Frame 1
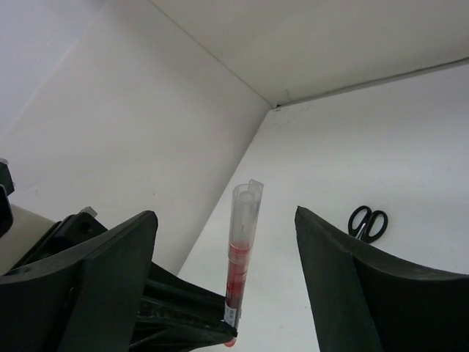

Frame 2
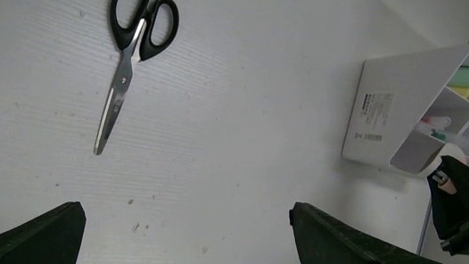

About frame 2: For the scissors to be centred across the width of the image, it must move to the right.
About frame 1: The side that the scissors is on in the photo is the right.
